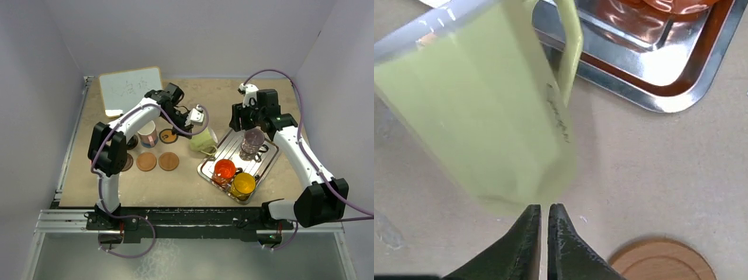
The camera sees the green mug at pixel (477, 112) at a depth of 15.6 cm.
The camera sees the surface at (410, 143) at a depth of 25.5 cm.
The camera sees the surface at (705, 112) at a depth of 26.6 cm.
